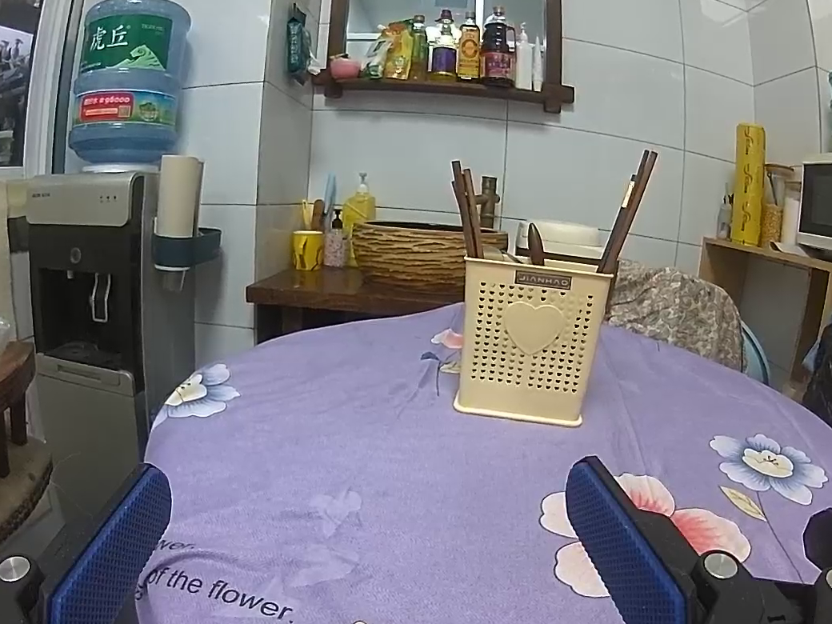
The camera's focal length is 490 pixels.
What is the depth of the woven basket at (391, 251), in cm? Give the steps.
True span ≈ 14.0 cm
Edges: (405, 286), (412, 223)
Apparent span = √((412 - 405)² + (286 - 223)²) = 63 px
Depth = focal length × true span / apparent span = 490 × 14.0 / 63 = 108.9 cm
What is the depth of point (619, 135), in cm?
127.5
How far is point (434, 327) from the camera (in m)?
0.759
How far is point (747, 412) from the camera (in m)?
0.463
